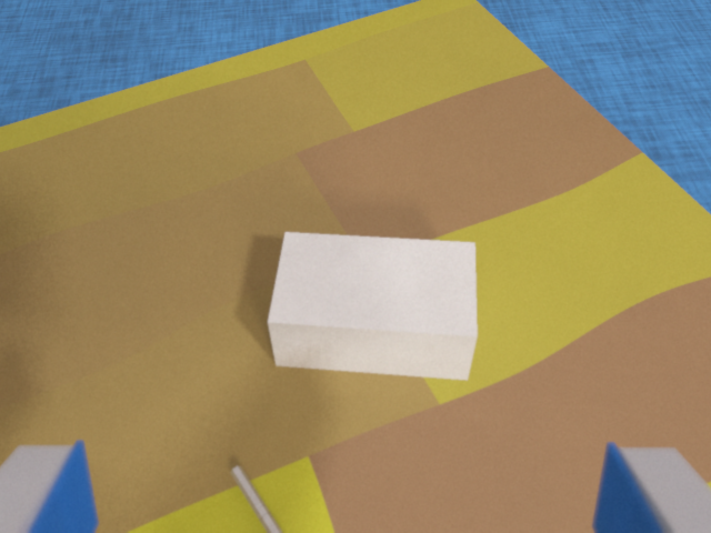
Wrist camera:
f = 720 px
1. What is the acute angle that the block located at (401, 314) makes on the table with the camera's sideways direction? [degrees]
5
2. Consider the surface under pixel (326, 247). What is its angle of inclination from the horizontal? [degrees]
0
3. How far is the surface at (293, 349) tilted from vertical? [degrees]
0
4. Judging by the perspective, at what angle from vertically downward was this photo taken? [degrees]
38
